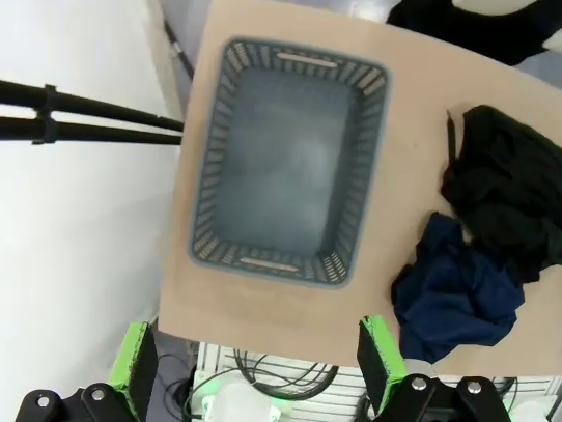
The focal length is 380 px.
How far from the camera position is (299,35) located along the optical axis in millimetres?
561

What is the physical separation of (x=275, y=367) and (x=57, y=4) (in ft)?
3.60

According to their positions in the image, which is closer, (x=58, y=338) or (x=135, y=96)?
(x=58, y=338)

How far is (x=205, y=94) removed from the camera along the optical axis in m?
0.58

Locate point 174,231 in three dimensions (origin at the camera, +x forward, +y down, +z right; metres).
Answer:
(0.612, 0.034, -0.178)

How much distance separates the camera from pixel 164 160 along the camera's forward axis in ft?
4.46

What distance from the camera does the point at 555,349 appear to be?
25.33 inches

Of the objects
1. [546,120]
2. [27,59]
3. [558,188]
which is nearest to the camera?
[558,188]

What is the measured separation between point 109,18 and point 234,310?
1.07m

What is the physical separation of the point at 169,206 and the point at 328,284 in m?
0.98

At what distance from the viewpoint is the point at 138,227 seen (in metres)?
1.10

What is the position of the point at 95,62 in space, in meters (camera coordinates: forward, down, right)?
(0.949, -0.437, -0.539)

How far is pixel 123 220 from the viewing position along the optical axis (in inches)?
39.60

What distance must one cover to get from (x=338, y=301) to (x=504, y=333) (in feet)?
1.00

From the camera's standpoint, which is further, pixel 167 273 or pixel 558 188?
pixel 167 273

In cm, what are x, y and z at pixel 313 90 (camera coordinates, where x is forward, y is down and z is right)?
(57.0, -18.9, 5.1)

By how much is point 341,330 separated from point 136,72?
1119 mm

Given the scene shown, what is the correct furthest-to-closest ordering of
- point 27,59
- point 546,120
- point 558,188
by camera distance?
point 27,59
point 546,120
point 558,188

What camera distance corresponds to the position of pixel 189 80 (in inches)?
58.20

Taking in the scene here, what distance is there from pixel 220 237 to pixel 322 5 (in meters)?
1.19

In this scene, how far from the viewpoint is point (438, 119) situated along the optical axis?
0.58 m

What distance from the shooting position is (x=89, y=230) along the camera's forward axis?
31.90 inches

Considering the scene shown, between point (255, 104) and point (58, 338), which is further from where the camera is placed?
point (58, 338)
